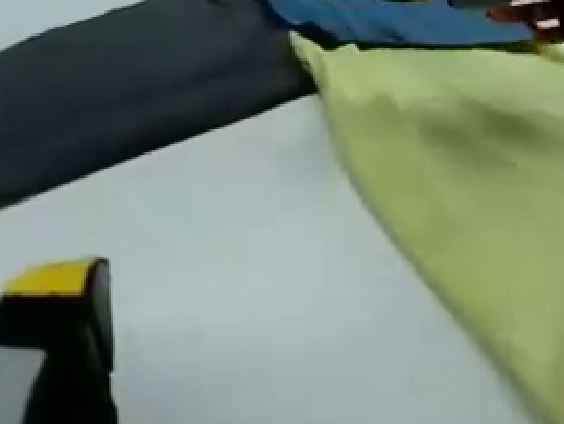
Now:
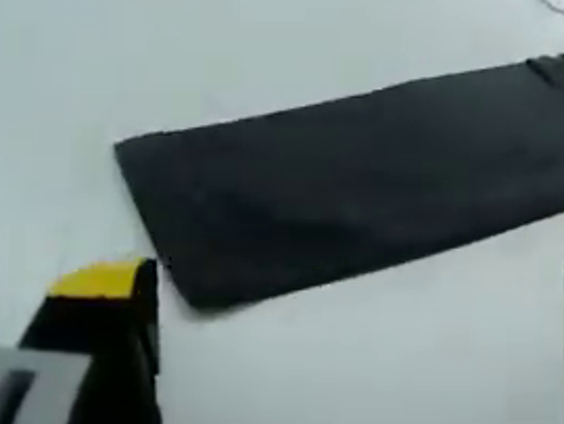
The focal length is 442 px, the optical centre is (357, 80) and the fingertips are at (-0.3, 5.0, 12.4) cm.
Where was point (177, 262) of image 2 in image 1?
out of view
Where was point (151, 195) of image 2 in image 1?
out of view
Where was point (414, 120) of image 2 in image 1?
[30, 72]
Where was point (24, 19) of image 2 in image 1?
out of view
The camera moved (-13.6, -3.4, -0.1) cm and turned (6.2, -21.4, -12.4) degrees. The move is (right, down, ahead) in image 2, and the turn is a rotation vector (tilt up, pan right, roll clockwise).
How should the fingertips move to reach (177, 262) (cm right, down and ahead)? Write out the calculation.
Same point in image 1: out of view, so can't triangulate
Estimated depth: about 14.6 cm
Right of the camera: about -6.8 cm
Down from the camera: about 6.8 cm
Offset = (right, down, depth) - fingertips = (-6.8, 6.8, 14.6) - (-0.3, 5.0, 12.4) = (-6.5, 1.8, 2.2) cm
Would the fingertips close on that exact spot? no
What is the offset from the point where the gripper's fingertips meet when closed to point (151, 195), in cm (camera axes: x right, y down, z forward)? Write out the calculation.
Same point in image 1: out of view, so can't triangulate
Estimated depth: about 16.6 cm
Right of the camera: about -8.6 cm
Down from the camera: about 4.8 cm
Offset = (right, down, depth) - fingertips = (-8.6, 4.8, 16.6) - (-0.3, 5.0, 12.4) = (-8.3, -0.2, 4.2) cm
Would the fingertips close on that exact spot? no
